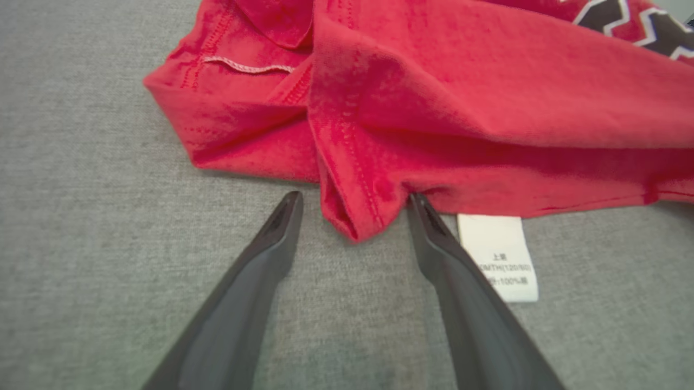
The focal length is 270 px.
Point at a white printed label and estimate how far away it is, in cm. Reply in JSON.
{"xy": [492, 237], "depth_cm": 10.0}
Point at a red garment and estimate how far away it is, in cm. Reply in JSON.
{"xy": [540, 137], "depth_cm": 8.9}
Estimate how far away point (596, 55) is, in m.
0.105
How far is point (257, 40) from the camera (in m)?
0.137
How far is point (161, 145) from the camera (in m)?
0.100
